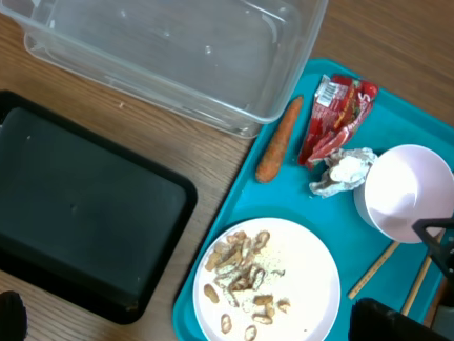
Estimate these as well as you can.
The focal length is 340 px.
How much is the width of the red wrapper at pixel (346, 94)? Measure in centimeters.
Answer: 5.7 centimeters
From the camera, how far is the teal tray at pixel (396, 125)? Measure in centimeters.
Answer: Around 46.2 centimeters.
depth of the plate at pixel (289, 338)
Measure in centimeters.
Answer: Roughly 43.6 centimeters from the viewpoint.
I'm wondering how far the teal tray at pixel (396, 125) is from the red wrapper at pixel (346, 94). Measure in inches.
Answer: approx 3.6 inches
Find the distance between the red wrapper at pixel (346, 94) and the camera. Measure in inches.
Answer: The red wrapper at pixel (346, 94) sits about 17.2 inches away.
